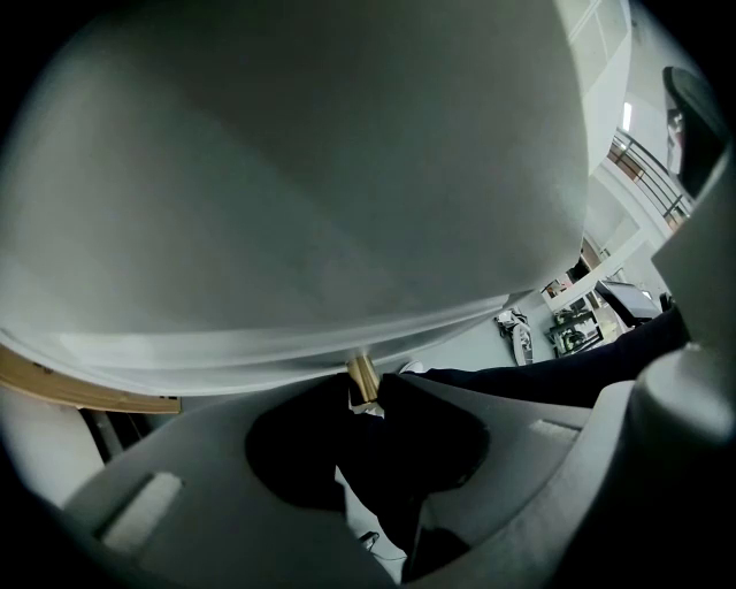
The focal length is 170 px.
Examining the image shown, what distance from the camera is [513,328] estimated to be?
1.233 metres

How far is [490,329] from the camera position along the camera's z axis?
4.053 ft

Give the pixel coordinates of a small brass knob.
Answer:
(362,374)
